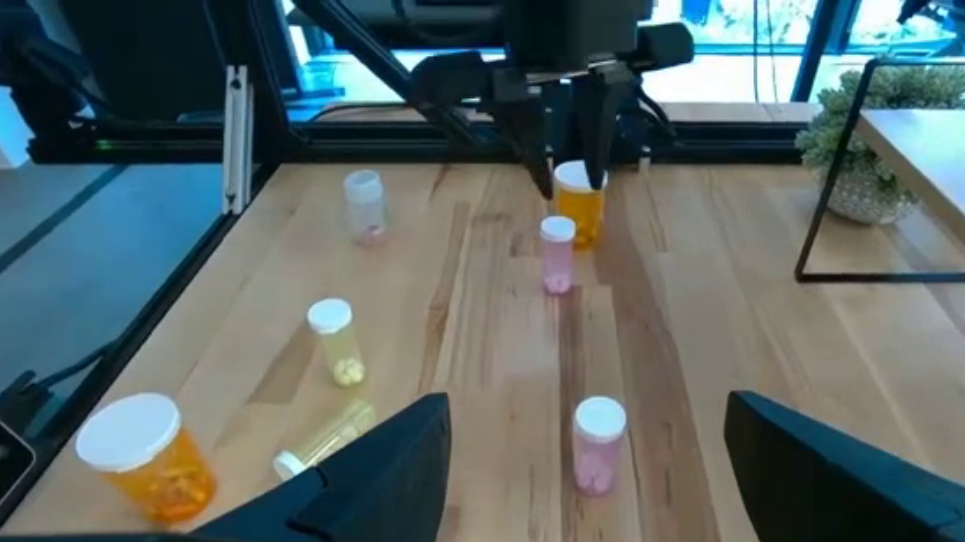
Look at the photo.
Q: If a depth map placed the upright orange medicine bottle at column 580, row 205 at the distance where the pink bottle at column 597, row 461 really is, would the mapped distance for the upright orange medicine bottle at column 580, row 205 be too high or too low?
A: too low
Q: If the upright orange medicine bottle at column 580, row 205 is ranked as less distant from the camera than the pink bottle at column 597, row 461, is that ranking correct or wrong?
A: wrong
